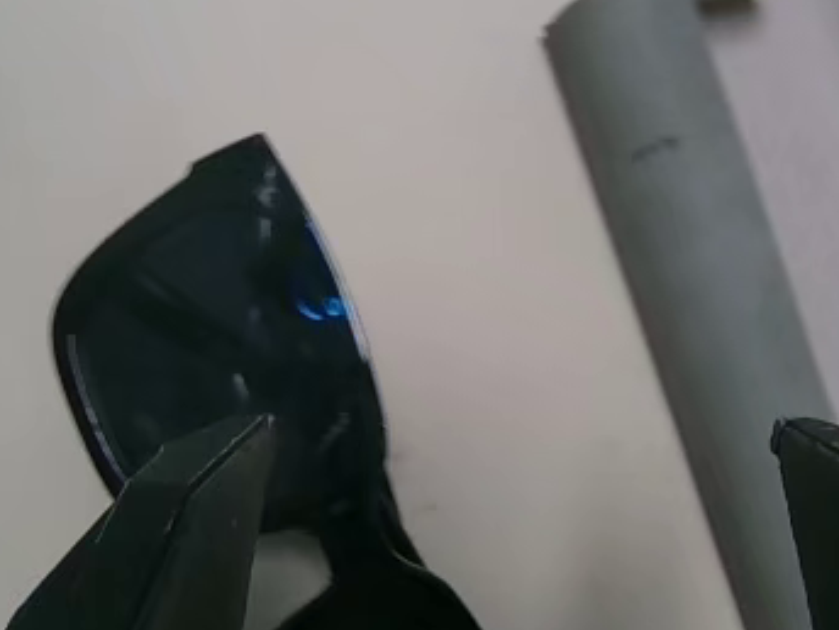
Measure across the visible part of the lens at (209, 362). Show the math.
Real size ~ 5.1 cm
Opposite edges: (77, 420), (349, 301)
Apparent size = sqrt((349 - 77)**2 + (420 - 301)**2) = 297 px
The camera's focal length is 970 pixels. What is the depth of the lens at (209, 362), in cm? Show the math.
Depth = focal length * real size / apparent size = 970 * 5.1 / 297 = 16.7 cm
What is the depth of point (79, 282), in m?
0.167
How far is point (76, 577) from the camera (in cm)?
8.8
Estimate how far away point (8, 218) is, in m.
0.169
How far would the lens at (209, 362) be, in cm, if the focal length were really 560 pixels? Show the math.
Depth = focal length * real size / apparent size = 560 * 5.1 / 297 = 9.6 cm
